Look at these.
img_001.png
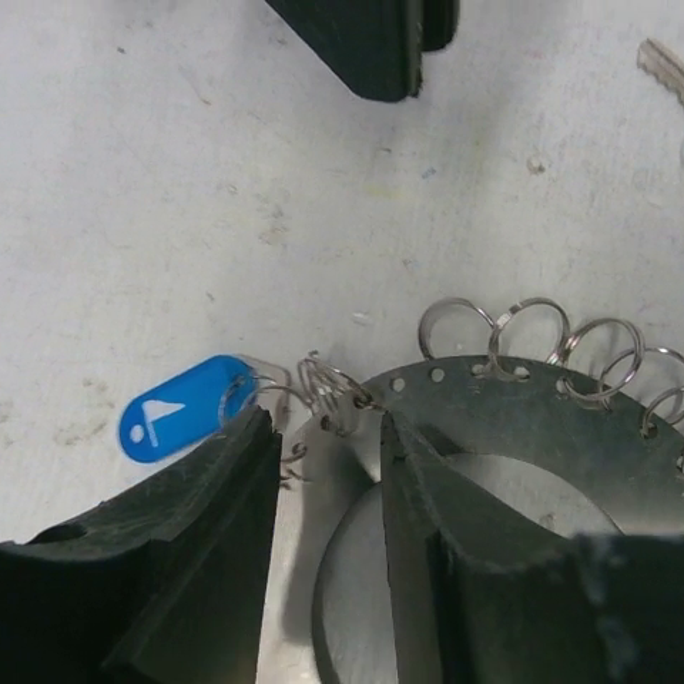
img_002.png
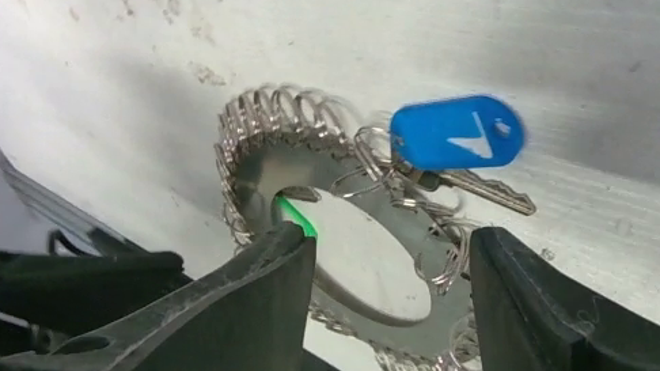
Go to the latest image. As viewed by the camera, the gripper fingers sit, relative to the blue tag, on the left.
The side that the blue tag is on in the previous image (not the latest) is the left.
